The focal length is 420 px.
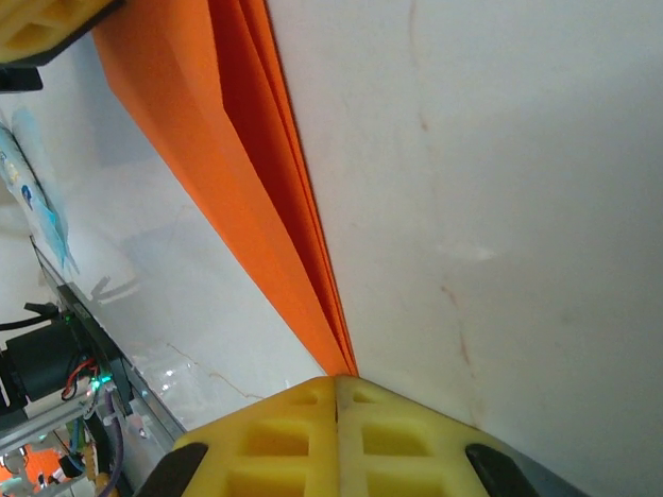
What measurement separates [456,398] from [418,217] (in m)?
0.031

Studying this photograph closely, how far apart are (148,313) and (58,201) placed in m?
0.169

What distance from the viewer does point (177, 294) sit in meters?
0.164

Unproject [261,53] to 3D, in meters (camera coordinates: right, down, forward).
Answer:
(-0.013, -0.035, 0.075)

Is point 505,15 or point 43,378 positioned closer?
point 505,15

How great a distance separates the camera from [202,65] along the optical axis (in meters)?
0.092

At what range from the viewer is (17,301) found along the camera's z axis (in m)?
0.638

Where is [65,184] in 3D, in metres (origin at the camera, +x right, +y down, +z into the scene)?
(-0.175, -0.042, 0.272)

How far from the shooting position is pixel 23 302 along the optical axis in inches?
25.36

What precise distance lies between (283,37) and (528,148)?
4.6cm

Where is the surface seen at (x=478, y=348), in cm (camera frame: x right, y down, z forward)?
(2.2, 1.5, 6.2)

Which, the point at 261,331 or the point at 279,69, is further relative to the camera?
the point at 261,331

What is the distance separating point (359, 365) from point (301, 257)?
0.084 feet

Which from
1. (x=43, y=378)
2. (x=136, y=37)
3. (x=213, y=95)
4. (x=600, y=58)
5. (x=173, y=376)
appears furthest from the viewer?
(x=43, y=378)

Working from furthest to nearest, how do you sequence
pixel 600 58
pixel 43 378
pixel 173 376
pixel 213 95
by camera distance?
pixel 43 378 > pixel 173 376 > pixel 213 95 > pixel 600 58

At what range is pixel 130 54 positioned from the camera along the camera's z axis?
0.399ft

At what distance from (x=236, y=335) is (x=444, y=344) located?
83mm

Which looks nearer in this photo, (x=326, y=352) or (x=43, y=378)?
(x=326, y=352)

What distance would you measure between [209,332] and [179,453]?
0.300ft

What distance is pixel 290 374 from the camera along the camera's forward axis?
11.3 centimetres

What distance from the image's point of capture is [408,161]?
60 millimetres

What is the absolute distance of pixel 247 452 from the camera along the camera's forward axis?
6.6 centimetres

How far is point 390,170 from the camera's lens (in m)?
0.063
